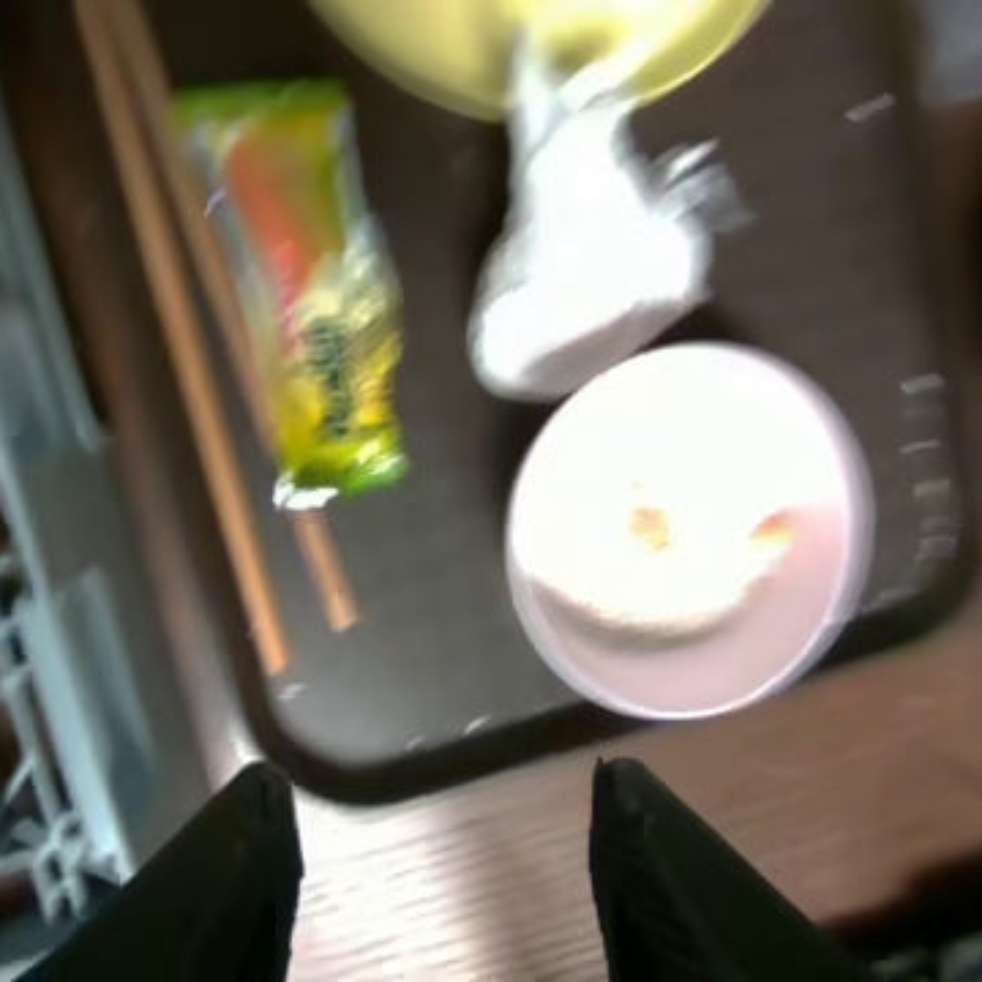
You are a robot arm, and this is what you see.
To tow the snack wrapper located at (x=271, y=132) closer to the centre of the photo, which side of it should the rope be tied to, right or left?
right
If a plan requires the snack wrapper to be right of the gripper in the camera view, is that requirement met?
no
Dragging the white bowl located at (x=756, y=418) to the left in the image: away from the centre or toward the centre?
toward the centre
